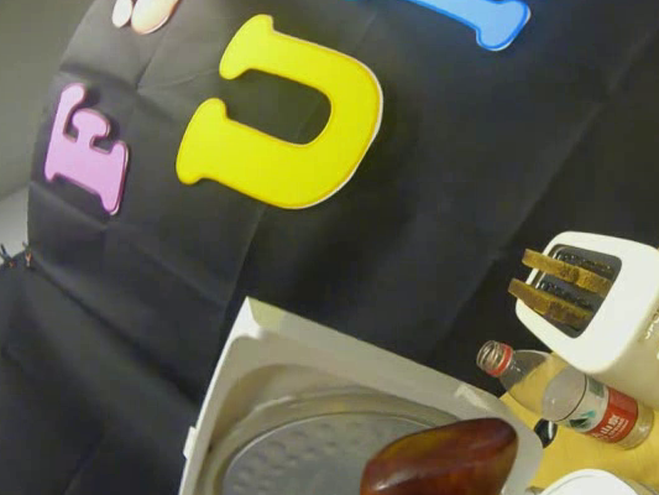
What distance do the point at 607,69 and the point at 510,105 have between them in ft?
0.514

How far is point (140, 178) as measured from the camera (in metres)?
0.686

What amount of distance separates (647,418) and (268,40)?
73.1 cm

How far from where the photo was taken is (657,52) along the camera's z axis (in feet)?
1.133

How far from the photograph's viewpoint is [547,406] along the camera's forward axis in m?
0.278

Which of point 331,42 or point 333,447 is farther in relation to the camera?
point 331,42

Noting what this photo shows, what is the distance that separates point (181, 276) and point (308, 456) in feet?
1.929

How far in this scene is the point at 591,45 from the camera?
38.5 cm

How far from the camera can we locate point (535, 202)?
0.480 m

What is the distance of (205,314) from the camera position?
0.714 metres

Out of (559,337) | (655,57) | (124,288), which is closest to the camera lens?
(559,337)

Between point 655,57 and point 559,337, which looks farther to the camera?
point 655,57

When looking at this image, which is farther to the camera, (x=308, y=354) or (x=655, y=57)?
(x=655, y=57)

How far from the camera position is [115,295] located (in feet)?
2.569

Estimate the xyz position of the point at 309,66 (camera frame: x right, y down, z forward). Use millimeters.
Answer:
(-43, -298, 522)

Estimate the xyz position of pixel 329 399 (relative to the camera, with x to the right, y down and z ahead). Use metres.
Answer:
(-0.002, 0.087, 0.191)

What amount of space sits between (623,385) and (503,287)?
0.312 metres

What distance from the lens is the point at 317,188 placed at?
1.874ft

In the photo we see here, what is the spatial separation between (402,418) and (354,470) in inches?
1.99

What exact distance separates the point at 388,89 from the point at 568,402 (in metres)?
0.478

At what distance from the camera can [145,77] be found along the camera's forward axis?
0.620 meters

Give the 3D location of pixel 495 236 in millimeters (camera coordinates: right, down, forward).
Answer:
(224, -22, 513)

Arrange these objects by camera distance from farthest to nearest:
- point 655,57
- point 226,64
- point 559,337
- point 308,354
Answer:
1. point 226,64
2. point 655,57
3. point 559,337
4. point 308,354
